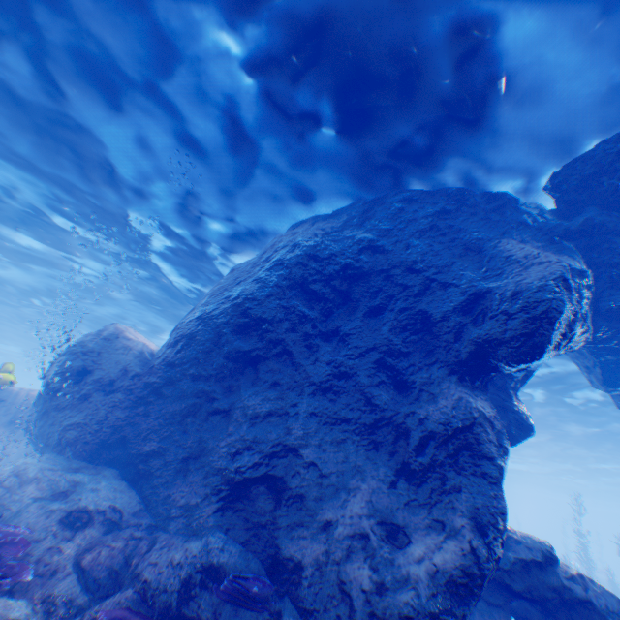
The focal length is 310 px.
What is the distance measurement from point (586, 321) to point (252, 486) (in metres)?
8.15

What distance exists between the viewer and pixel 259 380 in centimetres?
749

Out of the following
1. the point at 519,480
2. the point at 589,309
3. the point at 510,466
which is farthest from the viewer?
the point at 519,480

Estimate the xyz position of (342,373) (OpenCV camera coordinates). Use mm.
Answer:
(764, 1494, 7301)

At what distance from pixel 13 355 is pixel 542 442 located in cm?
5991

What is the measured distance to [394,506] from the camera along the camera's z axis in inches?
216

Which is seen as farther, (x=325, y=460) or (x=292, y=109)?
(x=292, y=109)

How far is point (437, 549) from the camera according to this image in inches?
183

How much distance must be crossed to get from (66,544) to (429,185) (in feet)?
35.8

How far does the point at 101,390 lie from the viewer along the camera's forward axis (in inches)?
313

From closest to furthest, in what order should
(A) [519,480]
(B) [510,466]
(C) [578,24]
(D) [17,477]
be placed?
(C) [578,24]
(D) [17,477]
(B) [510,466]
(A) [519,480]

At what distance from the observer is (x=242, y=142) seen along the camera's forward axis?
323 inches

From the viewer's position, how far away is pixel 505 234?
7.62 metres

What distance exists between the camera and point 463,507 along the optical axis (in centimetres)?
509

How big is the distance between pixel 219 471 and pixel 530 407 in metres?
22.3

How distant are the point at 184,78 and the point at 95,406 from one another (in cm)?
810

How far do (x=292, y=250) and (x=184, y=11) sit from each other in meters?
5.19

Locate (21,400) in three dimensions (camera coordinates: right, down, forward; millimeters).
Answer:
(-10306, 3239, 11086)

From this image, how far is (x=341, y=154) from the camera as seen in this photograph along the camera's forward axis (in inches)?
314

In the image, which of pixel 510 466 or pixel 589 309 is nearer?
pixel 589 309

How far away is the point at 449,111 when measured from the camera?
667 centimetres

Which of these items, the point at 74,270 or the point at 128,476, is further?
the point at 74,270

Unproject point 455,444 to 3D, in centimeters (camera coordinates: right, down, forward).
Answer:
(268, 246, 569)
